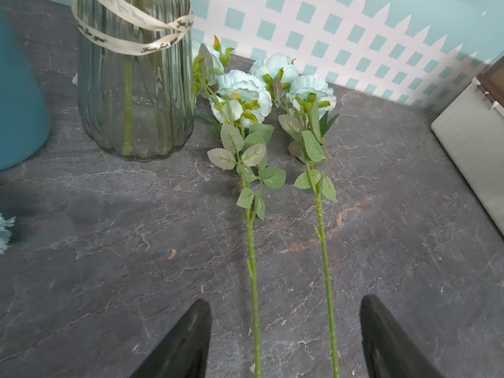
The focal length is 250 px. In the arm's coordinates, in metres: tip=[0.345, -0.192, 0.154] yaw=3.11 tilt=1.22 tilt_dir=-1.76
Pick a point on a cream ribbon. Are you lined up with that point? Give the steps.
Cream ribbon: at (134, 49)
Going straight down, the gripper lands at: (212, 358)
Offset right in the picture ≈ -0.107 m
Offset up in the picture ≈ 0.147 m
Picture right, in the arm's axes = (cos(yaw), sin(yaw)) = (cos(3.11), sin(3.11)) = (-1.000, 0.032)
Picture up, in the arm's axes = (-sin(yaw), cos(yaw)) = (-0.032, -1.000)
Move = offset right · picture right + offset up · picture up = -0.107 · (-1.000, 0.032) + 0.147 · (-0.032, -1.000) = (0.102, -0.150) m
Goal = tip + move = (0.345, -0.192) + (0.102, -0.150) = (0.447, -0.342) m
Length of the move = √(0.102² + (-0.150)²) = 0.181 m
Lined up (within 0.02 m)? 0.181 ≥ 0.02, so no
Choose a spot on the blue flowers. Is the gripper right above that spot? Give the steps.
Blue flowers: at (248, 93)
Going straight down, the gripper lands at: (212, 358)
Offset right in the picture ≈ -0.016 m (measured in the arm's xy plane; from this camera angle, the point appears right of the landing spot)
Offset up in the picture ≈ 0.244 m
Picture right, in the arm's axes = (cos(yaw), sin(yaw)) = (cos(3.11), sin(3.11)) = (-1.000, 0.032)
Picture up, in the arm's axes = (-sin(yaw), cos(yaw)) = (-0.032, -1.000)
Move = offset right · picture right + offset up · picture up = -0.016 · (-1.000, 0.032) + 0.244 · (-0.032, -1.000) = (0.008, -0.245) m
Goal = tip + move = (0.345, -0.192) + (0.008, -0.245) = (0.353, -0.437) m
Length of the move = √(0.008² + (-0.245)²) = 0.245 m
Lined up (within 0.02 m)? 0.245 ≥ 0.02, so no
